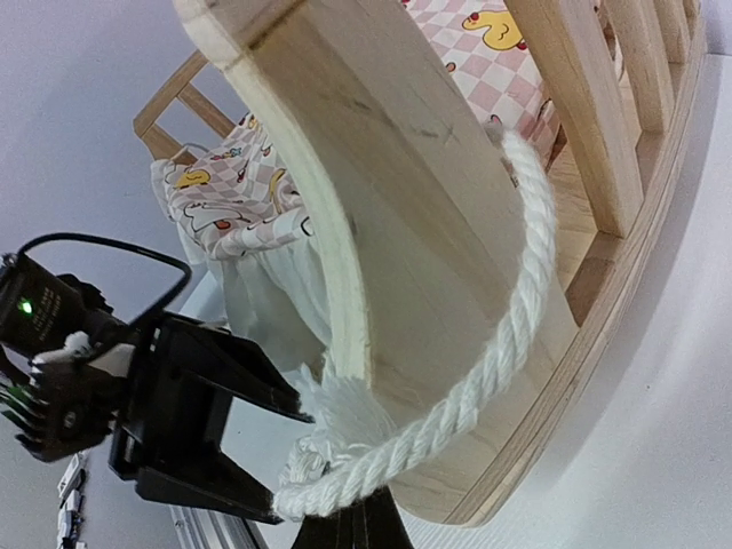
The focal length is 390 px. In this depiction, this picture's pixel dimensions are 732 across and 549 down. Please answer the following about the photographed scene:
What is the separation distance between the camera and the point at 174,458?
185 millimetres

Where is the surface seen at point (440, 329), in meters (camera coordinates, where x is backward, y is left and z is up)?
(-0.090, -0.019, -0.013)

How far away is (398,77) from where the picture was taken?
6.8cm

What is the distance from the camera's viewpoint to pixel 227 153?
1.273 feet

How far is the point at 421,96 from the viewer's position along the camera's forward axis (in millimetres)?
72

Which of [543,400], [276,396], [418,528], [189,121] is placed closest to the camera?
[543,400]

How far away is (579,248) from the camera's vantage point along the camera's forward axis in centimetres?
17.0

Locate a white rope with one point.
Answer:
(530, 291)

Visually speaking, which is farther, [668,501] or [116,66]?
[116,66]

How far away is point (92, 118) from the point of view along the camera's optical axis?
573 millimetres

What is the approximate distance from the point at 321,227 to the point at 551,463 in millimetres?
239

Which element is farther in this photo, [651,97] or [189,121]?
[189,121]

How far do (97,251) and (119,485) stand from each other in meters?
0.445

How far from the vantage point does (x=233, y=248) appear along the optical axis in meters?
0.255

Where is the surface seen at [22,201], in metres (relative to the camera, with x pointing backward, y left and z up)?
(-0.540, 0.626, 0.137)

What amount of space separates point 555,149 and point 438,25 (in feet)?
0.393

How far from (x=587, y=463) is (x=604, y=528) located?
0.046m

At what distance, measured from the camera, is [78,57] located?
517 mm
